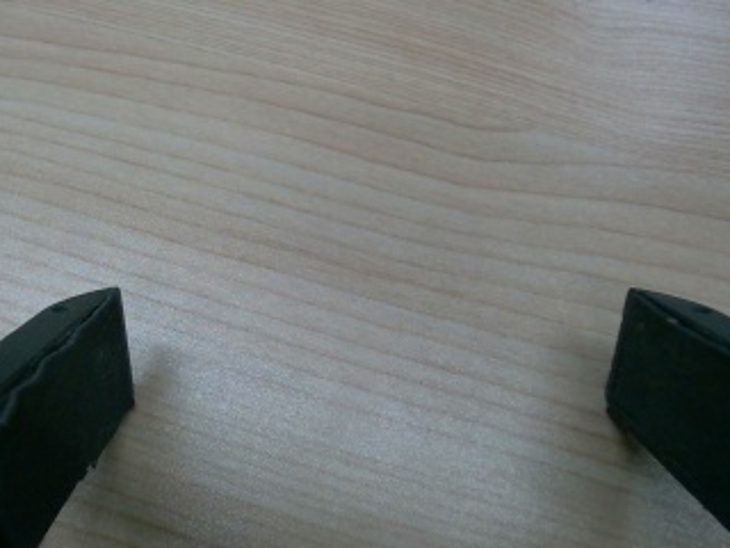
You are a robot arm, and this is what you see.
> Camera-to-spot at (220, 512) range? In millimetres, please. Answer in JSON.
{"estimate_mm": 84}
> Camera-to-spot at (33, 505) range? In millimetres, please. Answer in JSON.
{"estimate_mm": 57}
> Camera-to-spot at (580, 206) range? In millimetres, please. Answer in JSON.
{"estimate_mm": 119}
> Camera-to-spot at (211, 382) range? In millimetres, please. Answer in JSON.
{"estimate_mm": 94}
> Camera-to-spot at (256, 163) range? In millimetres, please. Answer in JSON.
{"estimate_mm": 119}
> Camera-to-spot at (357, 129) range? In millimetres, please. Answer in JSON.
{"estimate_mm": 125}
